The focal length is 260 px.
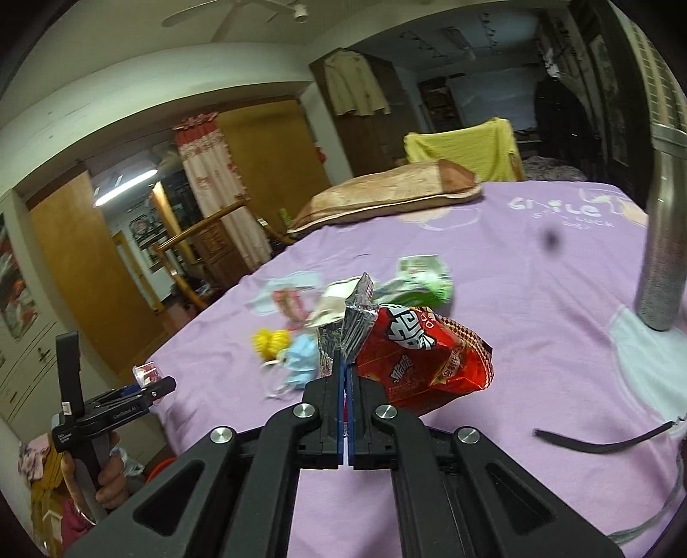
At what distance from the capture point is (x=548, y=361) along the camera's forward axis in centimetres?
18.2

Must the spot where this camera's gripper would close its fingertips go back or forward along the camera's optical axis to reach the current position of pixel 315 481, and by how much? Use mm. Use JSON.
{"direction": "forward", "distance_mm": 43}

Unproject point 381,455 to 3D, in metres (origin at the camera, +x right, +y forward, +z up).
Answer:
(0.011, 0.066, -0.048)

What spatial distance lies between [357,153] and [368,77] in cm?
81.3

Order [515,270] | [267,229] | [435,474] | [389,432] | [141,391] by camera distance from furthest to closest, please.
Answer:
[267,229] > [515,270] > [141,391] > [389,432] > [435,474]

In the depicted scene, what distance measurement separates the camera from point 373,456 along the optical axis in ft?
0.22

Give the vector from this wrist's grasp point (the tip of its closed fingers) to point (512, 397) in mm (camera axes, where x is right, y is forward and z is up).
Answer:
(136, 44, -50)

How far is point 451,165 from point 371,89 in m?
1.87

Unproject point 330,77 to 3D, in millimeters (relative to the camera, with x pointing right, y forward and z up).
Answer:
(-143, 1871, 2012)

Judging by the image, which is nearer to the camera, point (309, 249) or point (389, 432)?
point (389, 432)

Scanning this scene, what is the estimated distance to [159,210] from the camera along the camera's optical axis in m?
3.15

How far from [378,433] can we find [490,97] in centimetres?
524.4

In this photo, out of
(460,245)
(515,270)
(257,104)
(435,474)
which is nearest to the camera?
(435,474)

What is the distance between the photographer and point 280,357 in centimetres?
31.6

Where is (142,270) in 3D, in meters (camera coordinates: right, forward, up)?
(-3.650, 3.716, 0.400)

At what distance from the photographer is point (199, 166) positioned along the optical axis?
1580mm

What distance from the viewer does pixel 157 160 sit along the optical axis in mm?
2098

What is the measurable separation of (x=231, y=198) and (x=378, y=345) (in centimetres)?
209.9

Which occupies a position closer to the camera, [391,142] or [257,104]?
[257,104]

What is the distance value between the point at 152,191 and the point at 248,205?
10.253 ft

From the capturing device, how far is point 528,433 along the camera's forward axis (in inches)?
5.54

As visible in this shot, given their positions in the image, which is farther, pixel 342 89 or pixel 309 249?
pixel 342 89

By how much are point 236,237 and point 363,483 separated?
2.05m

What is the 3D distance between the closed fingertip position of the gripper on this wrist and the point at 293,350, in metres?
0.17

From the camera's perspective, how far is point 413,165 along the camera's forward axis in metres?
0.71

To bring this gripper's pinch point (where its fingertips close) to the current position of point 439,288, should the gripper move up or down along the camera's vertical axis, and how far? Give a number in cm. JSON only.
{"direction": "up", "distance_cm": 4.1}

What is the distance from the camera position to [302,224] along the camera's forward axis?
2.691 feet
